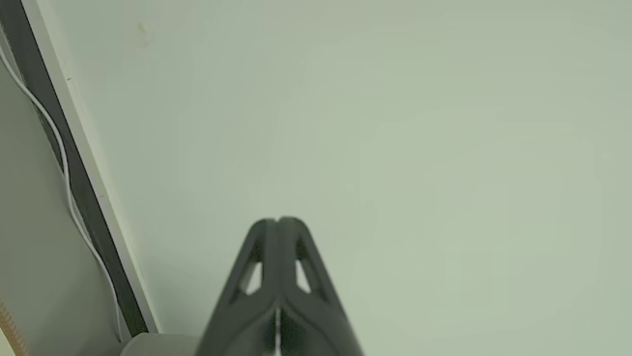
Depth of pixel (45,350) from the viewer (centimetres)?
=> 62.8
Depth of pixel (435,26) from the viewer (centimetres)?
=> 56.2
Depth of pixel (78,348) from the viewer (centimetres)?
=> 70.1
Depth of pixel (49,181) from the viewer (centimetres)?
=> 66.1
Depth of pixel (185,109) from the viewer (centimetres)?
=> 63.4
